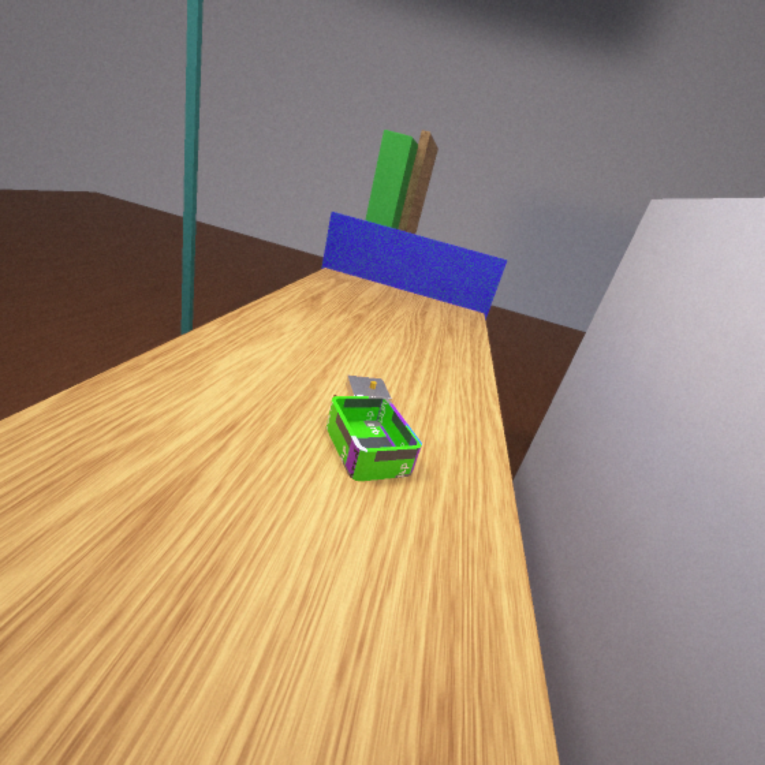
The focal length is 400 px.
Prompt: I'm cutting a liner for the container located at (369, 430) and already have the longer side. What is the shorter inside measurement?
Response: 0.071 m

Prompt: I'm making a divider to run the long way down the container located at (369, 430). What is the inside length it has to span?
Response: 0.103 m

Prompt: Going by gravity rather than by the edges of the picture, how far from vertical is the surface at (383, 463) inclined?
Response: 0°

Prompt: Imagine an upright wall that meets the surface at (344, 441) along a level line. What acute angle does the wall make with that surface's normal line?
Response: 89°

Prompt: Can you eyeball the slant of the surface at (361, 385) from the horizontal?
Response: 0°

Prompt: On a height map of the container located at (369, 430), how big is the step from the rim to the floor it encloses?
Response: 0.036 m

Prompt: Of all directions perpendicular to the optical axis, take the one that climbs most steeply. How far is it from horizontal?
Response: 64°

